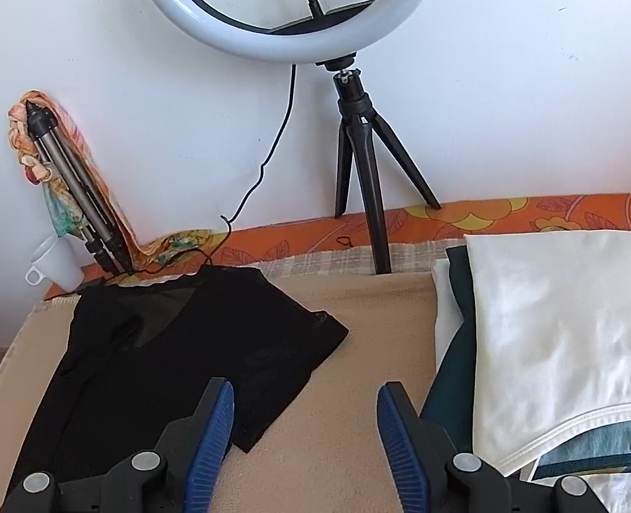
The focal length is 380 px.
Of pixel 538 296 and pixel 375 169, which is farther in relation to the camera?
pixel 375 169

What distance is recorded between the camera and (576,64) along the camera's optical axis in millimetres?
287

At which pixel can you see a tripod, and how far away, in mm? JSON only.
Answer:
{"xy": [361, 143], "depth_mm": 340}

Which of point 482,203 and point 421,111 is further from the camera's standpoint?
point 482,203

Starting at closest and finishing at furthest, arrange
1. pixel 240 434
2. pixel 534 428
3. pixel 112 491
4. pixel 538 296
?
pixel 112 491
pixel 534 428
pixel 538 296
pixel 240 434

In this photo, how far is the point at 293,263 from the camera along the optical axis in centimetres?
43.5

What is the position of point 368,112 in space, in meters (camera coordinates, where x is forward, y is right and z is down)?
(0.333, 0.050, -0.135)

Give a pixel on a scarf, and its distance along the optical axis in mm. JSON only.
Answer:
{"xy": [66, 200], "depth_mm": 454}

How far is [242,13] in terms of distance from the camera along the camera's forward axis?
0.324m

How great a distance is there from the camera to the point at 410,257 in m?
0.381

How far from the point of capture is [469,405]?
7.57 inches

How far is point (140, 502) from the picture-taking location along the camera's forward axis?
0.181ft

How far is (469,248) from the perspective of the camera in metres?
0.264

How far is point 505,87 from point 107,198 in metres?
0.521

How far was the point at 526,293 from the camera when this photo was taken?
218 millimetres

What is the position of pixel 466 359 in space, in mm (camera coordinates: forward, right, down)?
(209, 92, 60)

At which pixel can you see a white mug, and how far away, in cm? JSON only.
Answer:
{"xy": [56, 268], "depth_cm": 56.7}

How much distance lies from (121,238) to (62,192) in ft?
0.394

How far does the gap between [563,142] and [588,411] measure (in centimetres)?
31.9

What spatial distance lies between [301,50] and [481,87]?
18.9 cm
